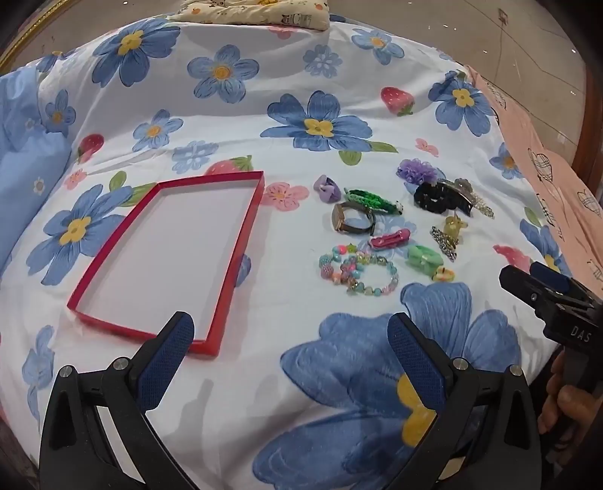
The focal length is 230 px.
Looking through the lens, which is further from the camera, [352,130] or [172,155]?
[352,130]

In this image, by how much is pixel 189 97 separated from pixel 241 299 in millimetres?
536

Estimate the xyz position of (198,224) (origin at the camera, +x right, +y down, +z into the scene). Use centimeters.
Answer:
(-13.1, -3.4, 31.2)

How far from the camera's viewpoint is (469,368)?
0.057 metres

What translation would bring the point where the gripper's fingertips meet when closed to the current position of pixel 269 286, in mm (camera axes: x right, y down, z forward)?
(-21, 3, 99)

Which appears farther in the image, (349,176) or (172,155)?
(172,155)

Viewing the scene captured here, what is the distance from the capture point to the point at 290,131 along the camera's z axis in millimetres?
511

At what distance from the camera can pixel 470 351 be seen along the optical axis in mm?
156

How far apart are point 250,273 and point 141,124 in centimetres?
55.7

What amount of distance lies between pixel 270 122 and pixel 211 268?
0.436 m

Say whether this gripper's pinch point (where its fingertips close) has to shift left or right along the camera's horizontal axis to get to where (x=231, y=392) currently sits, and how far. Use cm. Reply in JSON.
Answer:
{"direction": "left", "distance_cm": 4.5}

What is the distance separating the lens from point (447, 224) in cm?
28.6

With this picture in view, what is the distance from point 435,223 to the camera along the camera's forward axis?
0.998 feet

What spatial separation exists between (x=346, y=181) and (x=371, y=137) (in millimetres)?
259

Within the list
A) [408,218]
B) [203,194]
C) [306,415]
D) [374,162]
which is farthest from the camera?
[374,162]

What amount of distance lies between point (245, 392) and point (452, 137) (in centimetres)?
77.7

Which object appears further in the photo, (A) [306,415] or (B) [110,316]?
(B) [110,316]

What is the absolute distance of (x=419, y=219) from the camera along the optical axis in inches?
12.24

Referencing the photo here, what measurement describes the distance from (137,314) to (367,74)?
29.90 inches

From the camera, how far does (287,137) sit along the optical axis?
49.2 centimetres

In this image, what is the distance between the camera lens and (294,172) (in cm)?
39.7

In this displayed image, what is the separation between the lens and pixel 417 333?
86 mm

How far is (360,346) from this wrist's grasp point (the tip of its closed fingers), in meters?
0.063

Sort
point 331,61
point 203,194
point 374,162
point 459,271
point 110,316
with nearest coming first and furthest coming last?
point 110,316
point 459,271
point 203,194
point 374,162
point 331,61

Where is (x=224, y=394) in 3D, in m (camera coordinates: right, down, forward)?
(-0.051, 0.111, 0.147)

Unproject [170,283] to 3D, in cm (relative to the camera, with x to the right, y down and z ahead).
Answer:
(-13.6, 4.0, 23.7)

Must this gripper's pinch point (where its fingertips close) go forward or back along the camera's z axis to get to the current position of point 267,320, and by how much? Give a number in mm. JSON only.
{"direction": "forward", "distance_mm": 69}
